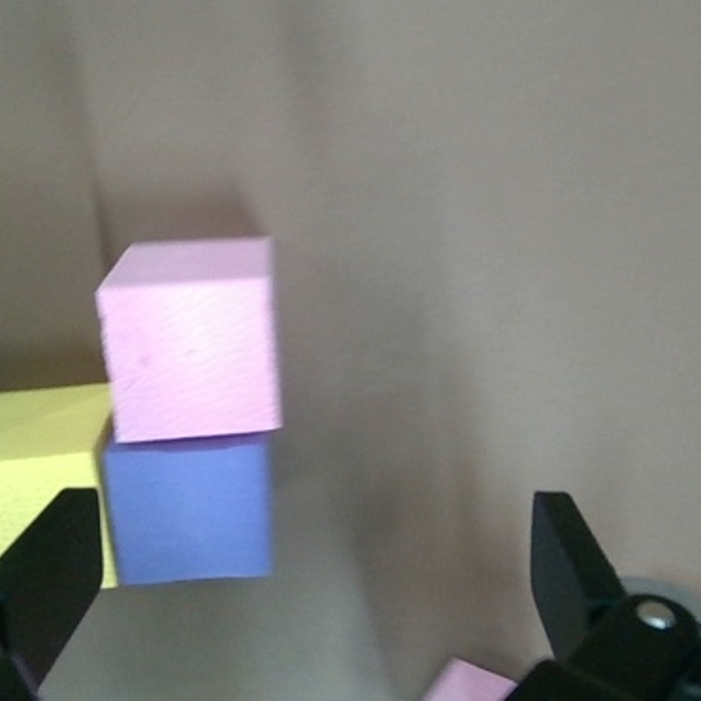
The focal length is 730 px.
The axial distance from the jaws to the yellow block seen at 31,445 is 10.8 centimeters.
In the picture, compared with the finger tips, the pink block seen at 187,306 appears higher.
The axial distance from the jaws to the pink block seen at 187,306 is 9.2 centimeters.
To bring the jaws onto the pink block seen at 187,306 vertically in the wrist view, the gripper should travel 3.7 centimeters up.
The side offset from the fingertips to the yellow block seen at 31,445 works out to 11.5 centimeters to the left.
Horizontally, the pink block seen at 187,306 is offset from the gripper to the left.
